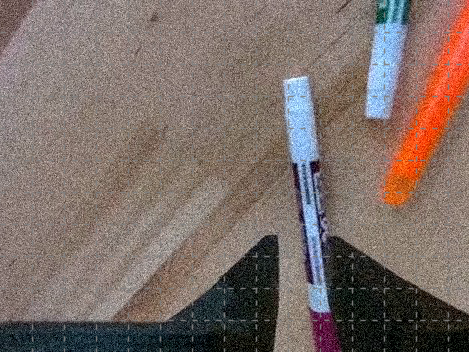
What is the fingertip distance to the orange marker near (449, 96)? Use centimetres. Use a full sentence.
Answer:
Distance from the claw tips to the orange marker near (449, 96) is estimated at 7.1 cm.
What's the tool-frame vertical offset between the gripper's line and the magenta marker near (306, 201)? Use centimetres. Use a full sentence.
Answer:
Looking through the wrist camera, the vertical separation between the gripper's forward line and the magenta marker near (306, 201) is 0.9 cm up.
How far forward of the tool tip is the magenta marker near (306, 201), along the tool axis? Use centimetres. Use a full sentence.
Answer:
The approach-axis offset between the TCP and the magenta marker near (306, 201) is 2.3 cm.
